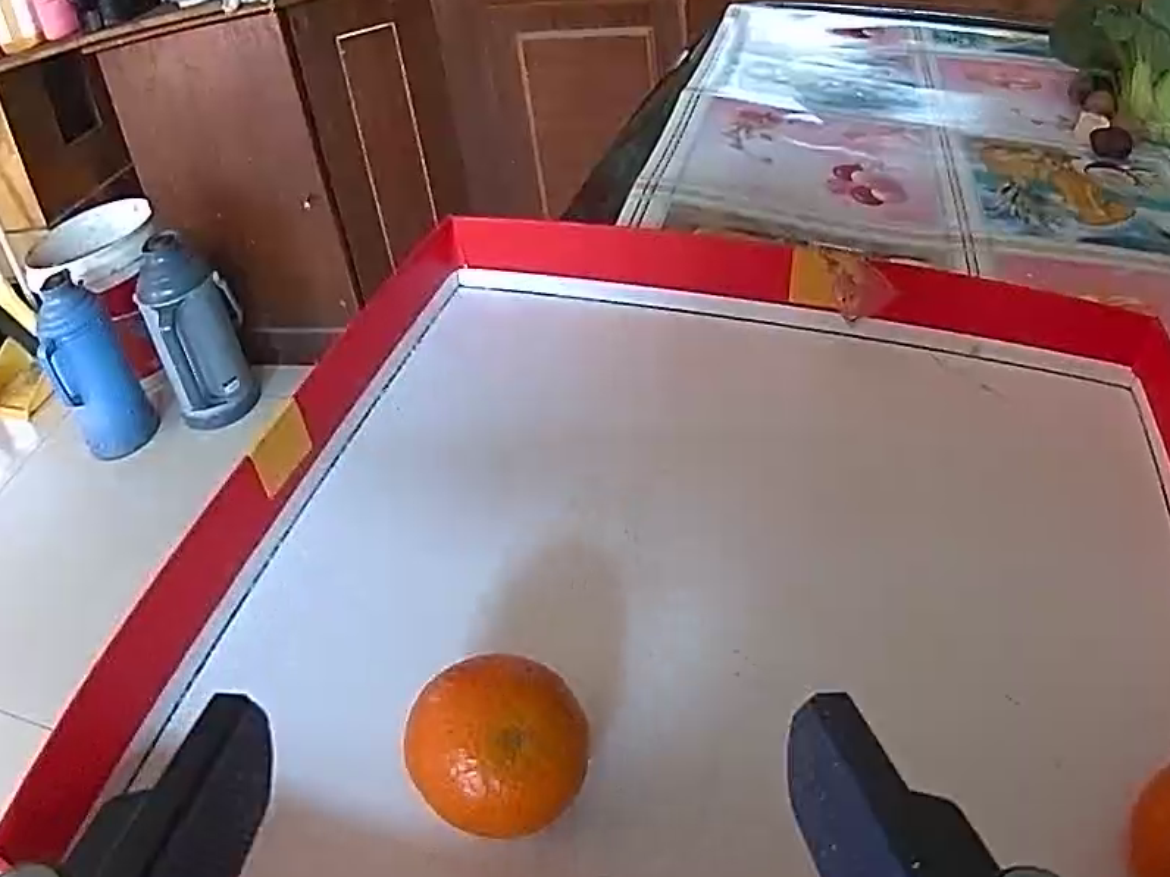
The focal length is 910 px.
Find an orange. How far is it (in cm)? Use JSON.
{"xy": [499, 741], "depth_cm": 15.5}
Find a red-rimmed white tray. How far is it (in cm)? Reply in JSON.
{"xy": [621, 456], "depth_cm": 25.4}
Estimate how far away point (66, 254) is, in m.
1.624
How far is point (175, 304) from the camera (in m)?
1.471
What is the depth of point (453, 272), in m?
0.323
